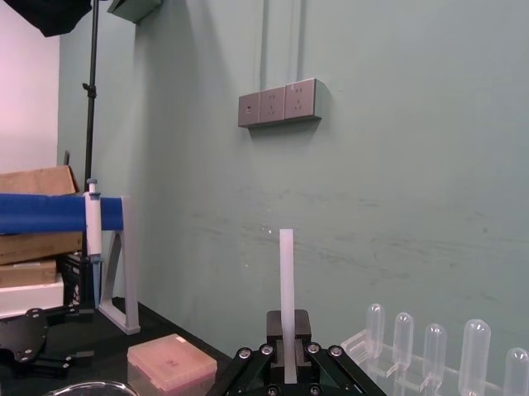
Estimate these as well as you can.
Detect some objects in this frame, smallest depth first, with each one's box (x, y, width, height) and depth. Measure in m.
1. clear plastic test tube: [458, 319, 33, 77], 0.200 m
2. clear plastic test tube: [422, 323, 25, 71], 0.219 m
3. clear plastic test tube: [393, 313, 21, 57], 0.238 m
4. clear plastic test tube: [365, 304, 20, 55], 0.254 m
5. clear plastic box: [127, 334, 90, 62], 0.452 m
6. white pipette stand: [84, 179, 56, 155], 0.677 m
7. wall power socket: [284, 78, 39, 42], 0.768 m
8. wall power socket: [260, 87, 25, 37], 0.839 m
9. white box: [0, 274, 64, 44], 1.469 m
10. cardboard box: [0, 260, 57, 28], 1.589 m
11. cardboard box: [0, 166, 82, 99], 1.631 m

